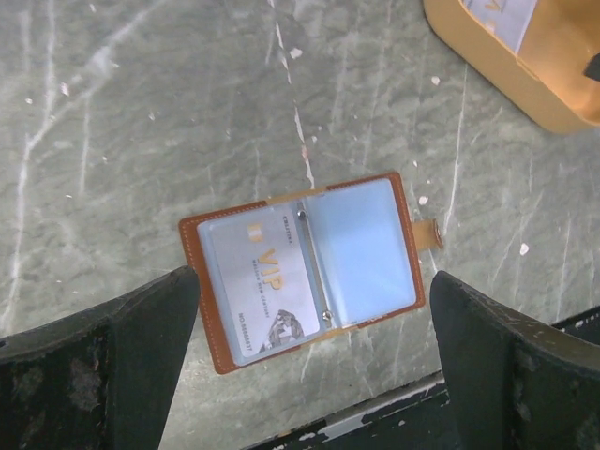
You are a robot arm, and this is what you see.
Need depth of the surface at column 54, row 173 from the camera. 247 millimetres
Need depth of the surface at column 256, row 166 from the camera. 276 millimetres
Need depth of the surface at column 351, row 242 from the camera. 279 millimetres
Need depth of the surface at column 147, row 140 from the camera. 259 millimetres
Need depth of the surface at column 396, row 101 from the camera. 301 millimetres
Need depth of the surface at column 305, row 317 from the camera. 271 millimetres
